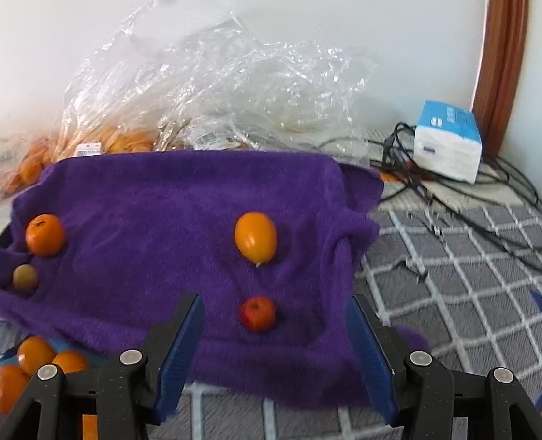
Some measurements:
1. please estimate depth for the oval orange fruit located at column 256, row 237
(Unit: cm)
roughly 21 centimetres
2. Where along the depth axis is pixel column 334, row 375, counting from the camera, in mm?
roughly 137 millimetres
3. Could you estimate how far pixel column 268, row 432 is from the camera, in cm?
roughly 14 centimetres
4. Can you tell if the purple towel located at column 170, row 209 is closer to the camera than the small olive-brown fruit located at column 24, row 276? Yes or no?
no
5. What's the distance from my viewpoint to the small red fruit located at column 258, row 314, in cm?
roughly 17 centimetres
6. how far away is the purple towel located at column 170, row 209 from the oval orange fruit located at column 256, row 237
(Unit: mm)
roughly 109 millimetres
